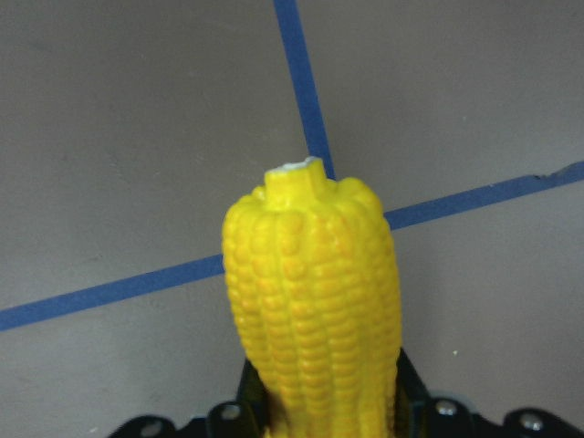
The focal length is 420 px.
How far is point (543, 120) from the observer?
0.208 m

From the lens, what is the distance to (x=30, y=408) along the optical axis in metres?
0.212

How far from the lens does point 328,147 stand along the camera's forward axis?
200mm

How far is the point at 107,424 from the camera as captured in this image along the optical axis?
21.8 cm

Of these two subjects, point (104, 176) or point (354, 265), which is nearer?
point (354, 265)

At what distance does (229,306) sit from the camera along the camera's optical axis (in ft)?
0.692

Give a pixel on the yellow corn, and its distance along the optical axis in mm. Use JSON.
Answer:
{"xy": [310, 301], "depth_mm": 103}

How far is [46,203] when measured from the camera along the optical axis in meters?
0.193

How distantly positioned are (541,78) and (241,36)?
0.473ft

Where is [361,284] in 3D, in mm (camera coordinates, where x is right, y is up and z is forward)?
(17, -16, 105)

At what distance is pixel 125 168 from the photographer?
0.634 ft

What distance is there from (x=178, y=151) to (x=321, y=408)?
0.424ft

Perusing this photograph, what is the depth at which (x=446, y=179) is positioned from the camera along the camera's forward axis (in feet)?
0.686

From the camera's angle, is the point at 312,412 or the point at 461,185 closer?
the point at 312,412

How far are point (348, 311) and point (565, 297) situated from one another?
0.184 metres

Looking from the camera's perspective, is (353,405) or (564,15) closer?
(353,405)

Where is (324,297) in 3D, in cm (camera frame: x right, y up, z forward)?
(0.8, -1.9, 10.3)

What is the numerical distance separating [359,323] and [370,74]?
0.426ft
